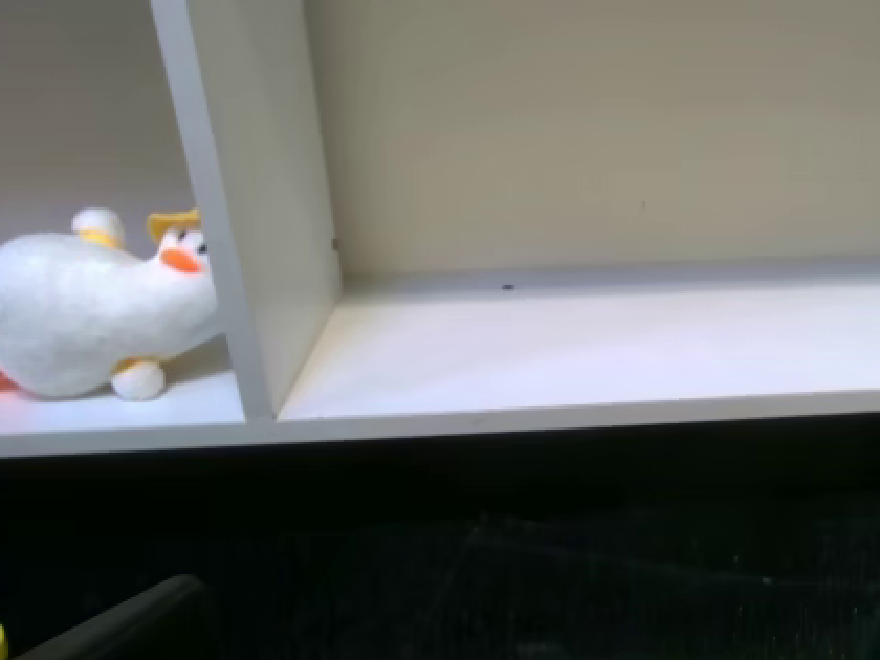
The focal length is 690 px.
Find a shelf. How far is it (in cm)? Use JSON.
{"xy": [715, 344], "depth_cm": 37.2}
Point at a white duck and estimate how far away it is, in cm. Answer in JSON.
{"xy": [84, 315], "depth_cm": 30.1}
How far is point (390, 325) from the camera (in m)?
0.398
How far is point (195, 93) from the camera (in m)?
0.246
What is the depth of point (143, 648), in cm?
8.0
